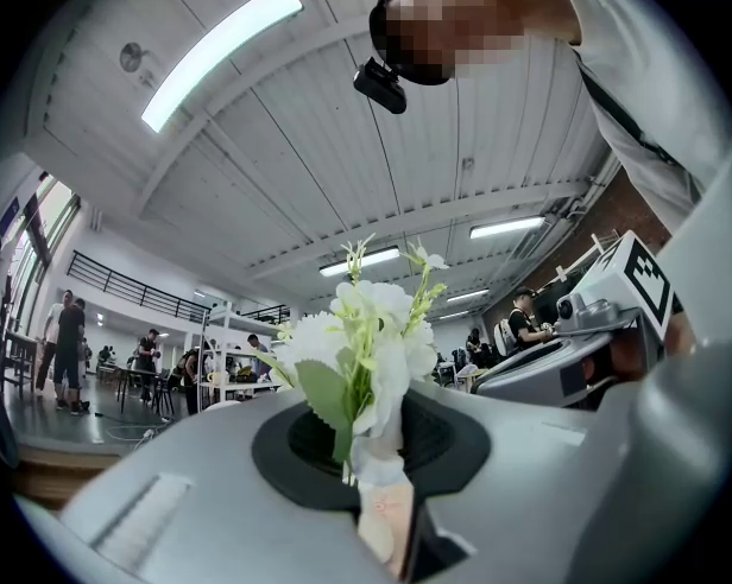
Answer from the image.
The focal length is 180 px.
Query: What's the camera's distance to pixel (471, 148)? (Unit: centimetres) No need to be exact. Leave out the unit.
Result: 138
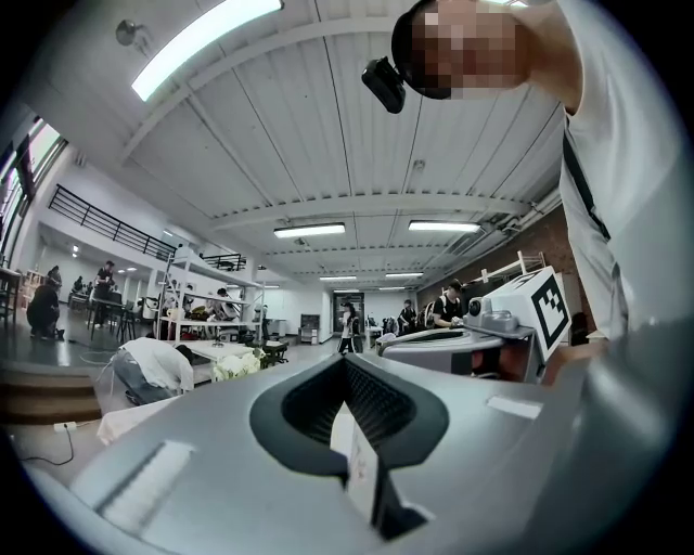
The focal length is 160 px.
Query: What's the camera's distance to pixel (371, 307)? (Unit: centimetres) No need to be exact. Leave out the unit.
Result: 530
